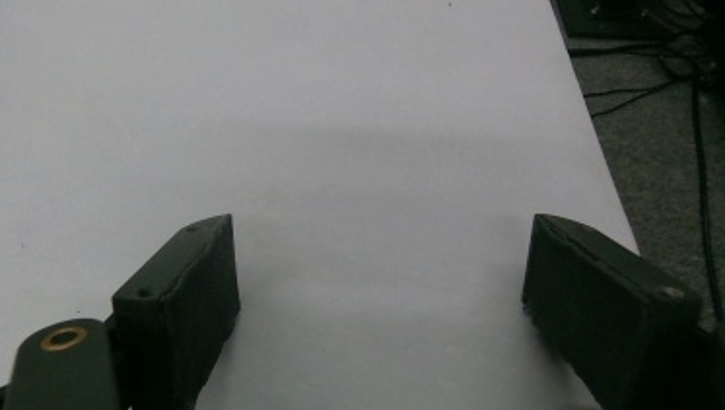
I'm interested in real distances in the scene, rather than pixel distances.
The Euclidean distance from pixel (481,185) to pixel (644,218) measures 100.8 cm.
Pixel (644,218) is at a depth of 94.9 cm.
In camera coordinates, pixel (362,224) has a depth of 12.0 cm.
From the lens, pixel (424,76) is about 15.1 cm away.
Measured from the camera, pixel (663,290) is 6.4 cm away.
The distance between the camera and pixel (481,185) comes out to 12.9 cm.
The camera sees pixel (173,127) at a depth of 13.5 cm.
